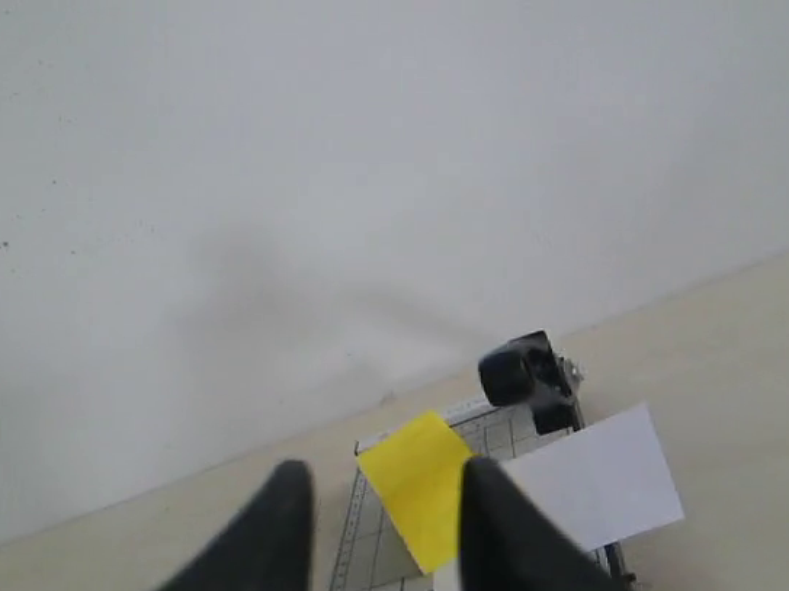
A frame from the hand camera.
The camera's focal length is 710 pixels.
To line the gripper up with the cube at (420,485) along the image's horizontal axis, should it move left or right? right
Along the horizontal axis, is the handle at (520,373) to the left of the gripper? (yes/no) no
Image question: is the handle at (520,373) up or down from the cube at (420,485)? up
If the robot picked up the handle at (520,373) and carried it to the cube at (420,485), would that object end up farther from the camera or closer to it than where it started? farther
